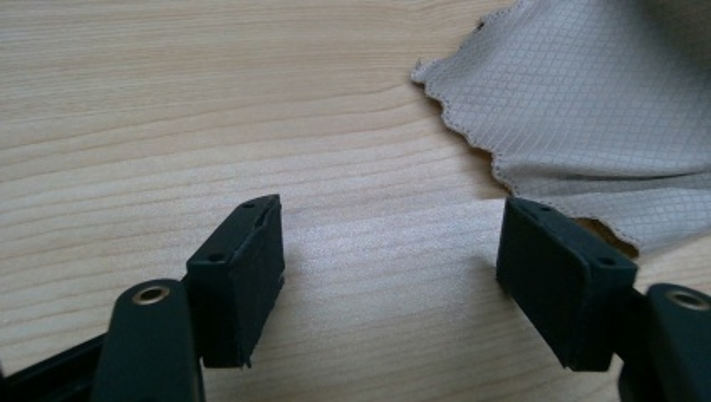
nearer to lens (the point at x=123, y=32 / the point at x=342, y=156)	The point at x=342, y=156.
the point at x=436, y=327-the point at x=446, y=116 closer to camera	The point at x=436, y=327.
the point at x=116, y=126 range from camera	13 cm.
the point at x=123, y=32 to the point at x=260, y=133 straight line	9 cm.
